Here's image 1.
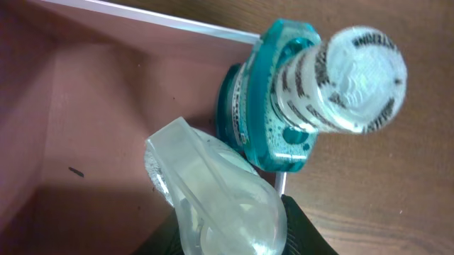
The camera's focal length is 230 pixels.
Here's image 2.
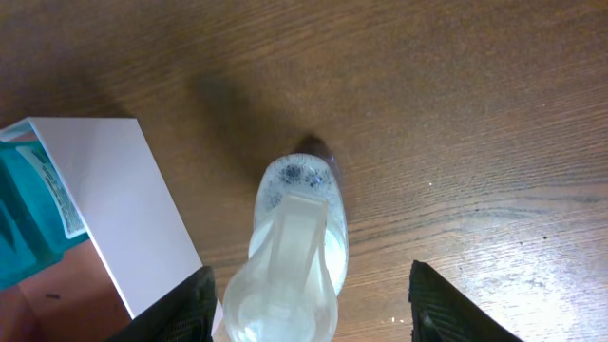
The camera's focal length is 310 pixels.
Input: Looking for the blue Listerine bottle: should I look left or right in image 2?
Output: left
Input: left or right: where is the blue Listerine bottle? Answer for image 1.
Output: right
